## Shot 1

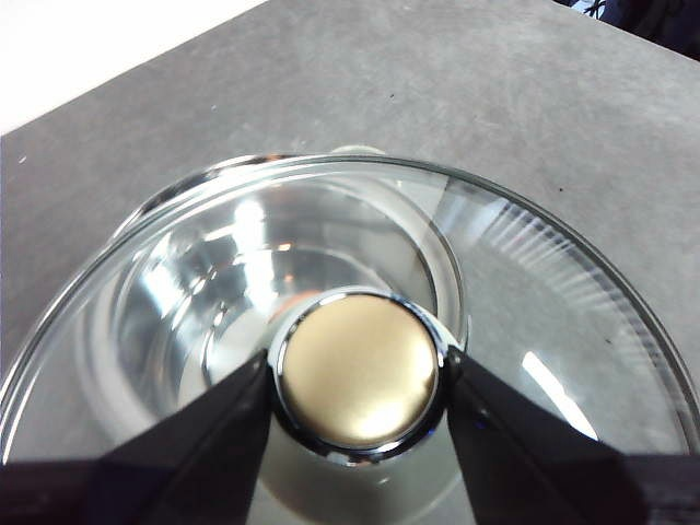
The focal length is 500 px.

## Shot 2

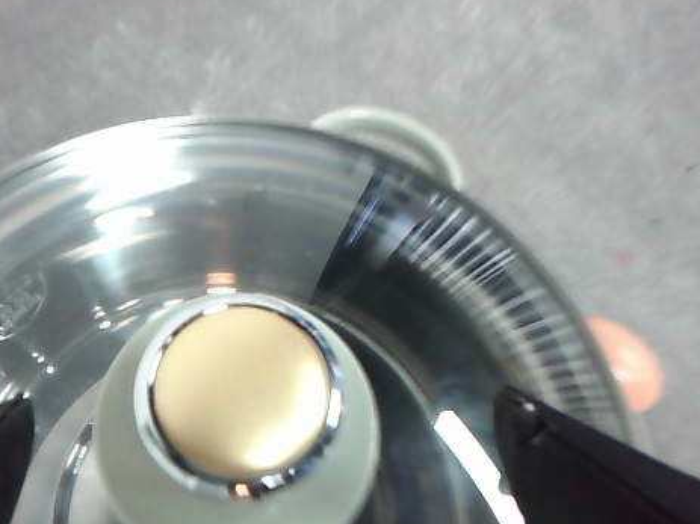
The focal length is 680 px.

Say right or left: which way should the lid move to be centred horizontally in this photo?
right

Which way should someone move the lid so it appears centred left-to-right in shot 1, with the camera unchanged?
left

